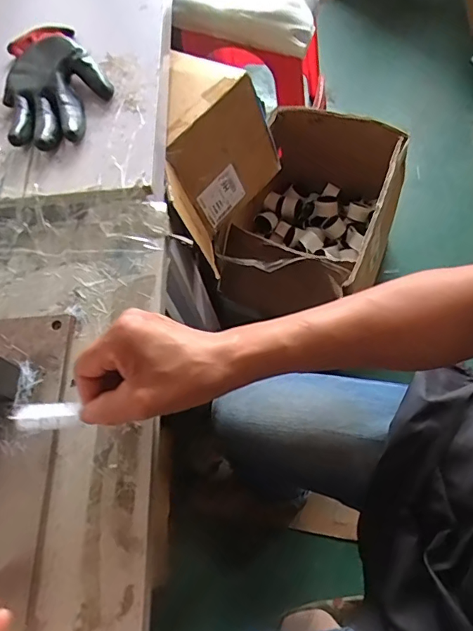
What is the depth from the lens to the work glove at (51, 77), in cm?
56.0
